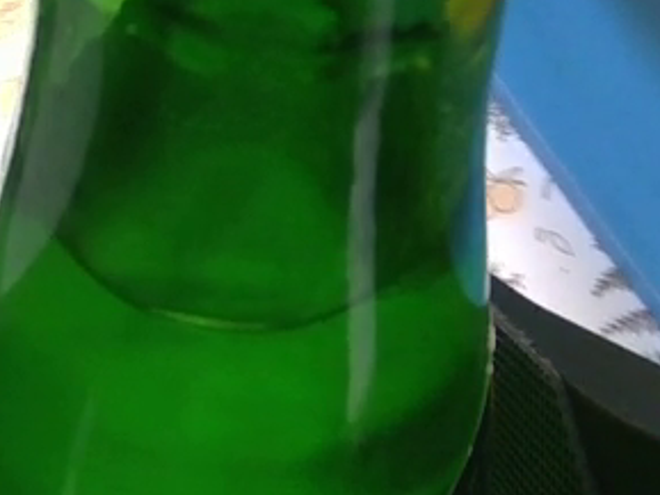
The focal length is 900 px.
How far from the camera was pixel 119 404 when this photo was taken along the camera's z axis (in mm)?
74

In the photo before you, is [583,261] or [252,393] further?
[583,261]

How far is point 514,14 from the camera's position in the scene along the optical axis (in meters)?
0.303

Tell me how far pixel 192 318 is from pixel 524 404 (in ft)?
0.144

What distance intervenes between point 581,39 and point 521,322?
8.50 inches

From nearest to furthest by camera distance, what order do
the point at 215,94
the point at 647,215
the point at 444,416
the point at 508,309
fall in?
the point at 215,94 → the point at 444,416 → the point at 508,309 → the point at 647,215

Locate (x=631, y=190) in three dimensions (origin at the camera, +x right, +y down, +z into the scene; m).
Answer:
(0.091, -0.018, 0.287)

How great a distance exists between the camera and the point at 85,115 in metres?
0.068

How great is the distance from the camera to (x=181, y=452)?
74 millimetres

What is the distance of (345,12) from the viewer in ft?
0.199

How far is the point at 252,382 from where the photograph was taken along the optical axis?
0.242 ft

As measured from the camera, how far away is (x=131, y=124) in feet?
0.218

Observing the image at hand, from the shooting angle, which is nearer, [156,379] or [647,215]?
[156,379]

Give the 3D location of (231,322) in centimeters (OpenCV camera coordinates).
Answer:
(-0.8, 0.6, 7.2)

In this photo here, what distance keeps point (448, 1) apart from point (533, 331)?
5.3 centimetres

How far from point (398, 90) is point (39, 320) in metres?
0.036

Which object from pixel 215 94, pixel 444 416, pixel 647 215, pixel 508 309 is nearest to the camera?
pixel 215 94

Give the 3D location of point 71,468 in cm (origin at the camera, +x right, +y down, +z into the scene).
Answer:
(-2.2, 1.9, 7.6)

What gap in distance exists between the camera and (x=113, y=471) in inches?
2.96

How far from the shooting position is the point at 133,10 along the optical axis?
0.200 feet

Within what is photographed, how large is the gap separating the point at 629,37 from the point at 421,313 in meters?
0.250

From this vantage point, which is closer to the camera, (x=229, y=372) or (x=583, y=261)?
(x=229, y=372)
